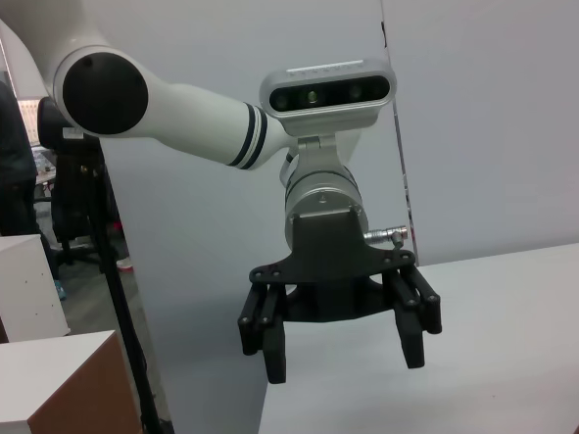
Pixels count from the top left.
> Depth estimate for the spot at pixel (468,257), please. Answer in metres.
~0.900 metres
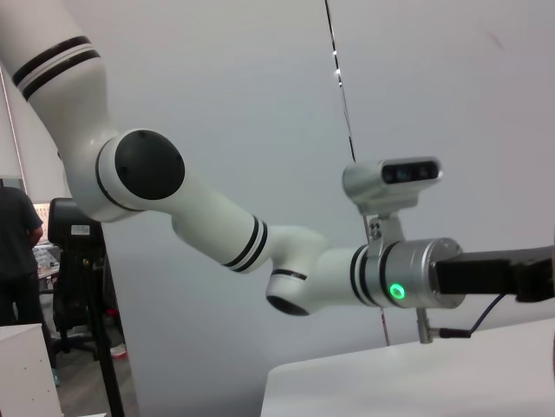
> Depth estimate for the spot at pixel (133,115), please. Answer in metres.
~0.863 metres
